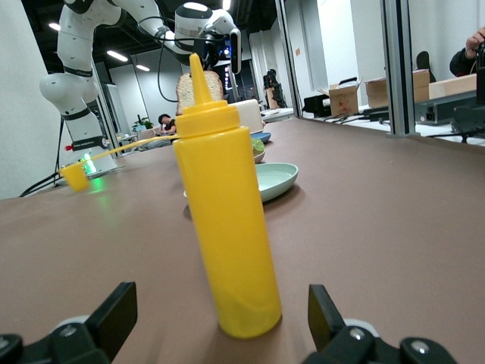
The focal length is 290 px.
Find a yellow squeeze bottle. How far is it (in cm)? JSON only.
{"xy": [213, 148], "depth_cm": 15.8}
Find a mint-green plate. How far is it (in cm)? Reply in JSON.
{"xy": [270, 178], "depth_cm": 55.0}
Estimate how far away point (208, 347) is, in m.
0.191
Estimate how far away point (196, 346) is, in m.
0.194
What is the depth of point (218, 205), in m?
0.168
